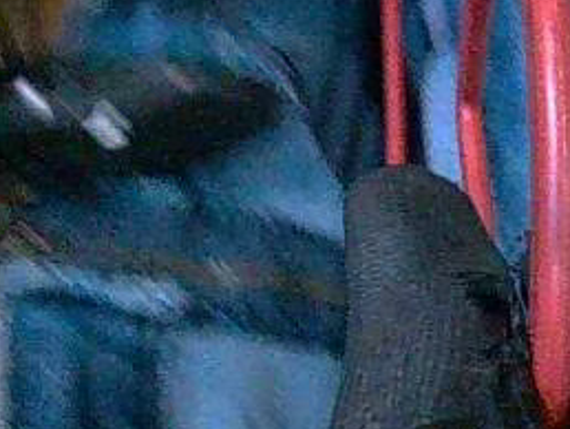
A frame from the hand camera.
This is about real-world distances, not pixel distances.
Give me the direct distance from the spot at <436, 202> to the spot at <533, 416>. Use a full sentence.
The vector from the spot at <436, 202> to the spot at <533, 416> has a length of 0.028 metres.
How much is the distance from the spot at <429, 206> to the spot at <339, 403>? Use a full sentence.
The estimated distance from the spot at <339, 403> to the spot at <429, 206> is 0.025 metres.
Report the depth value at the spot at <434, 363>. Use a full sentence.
Seen from the camera, the spot at <434, 363> lies at a depth of 0.064 metres.
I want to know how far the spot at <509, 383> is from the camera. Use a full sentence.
The distance between the lens and the spot at <509, 383> is 0.062 metres.
